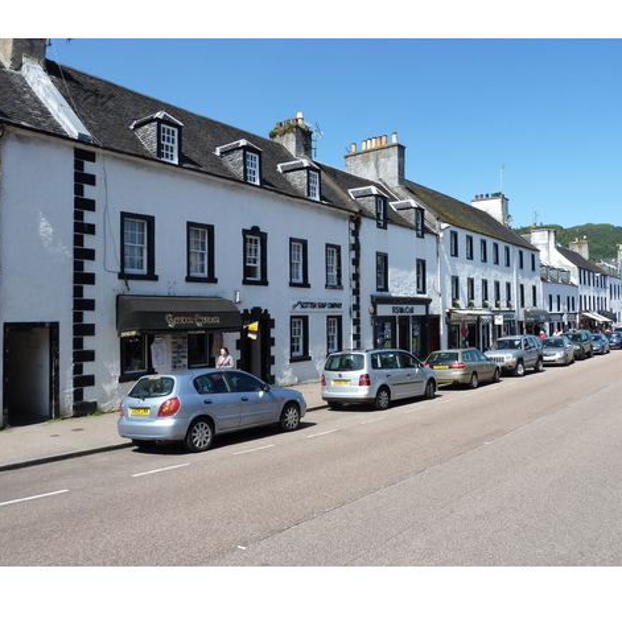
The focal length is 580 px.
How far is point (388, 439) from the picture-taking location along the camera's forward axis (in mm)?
11611

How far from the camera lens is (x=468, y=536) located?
5937mm

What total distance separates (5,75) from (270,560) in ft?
49.6

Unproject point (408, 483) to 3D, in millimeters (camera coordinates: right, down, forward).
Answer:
(1357, 2399, 8049)

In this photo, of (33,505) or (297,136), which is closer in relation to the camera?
(33,505)

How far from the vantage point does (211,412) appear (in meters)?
11.2

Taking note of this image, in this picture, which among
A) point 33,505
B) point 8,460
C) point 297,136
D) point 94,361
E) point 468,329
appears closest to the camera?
point 33,505

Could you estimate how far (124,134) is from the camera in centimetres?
1679

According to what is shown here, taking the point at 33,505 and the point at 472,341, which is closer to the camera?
the point at 33,505

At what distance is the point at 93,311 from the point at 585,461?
11680 mm

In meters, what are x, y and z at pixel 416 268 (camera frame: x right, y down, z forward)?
(5.41, -2.17, 29.52)

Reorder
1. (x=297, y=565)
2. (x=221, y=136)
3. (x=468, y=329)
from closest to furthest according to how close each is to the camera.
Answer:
(x=297, y=565), (x=221, y=136), (x=468, y=329)

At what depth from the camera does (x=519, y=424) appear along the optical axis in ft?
41.9

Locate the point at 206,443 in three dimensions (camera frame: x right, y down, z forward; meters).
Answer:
(-1.99, 2.52, 11.15)

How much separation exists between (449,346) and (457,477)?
24.8 meters

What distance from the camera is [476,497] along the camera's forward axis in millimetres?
7334

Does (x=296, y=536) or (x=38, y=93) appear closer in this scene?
(x=296, y=536)

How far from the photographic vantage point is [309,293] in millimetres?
22152

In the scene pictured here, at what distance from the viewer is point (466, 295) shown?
34.5m

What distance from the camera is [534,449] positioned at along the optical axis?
397 inches

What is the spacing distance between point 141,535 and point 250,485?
7.18ft

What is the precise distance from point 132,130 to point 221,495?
1314 centimetres

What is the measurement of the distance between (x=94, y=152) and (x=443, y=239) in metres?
21.4
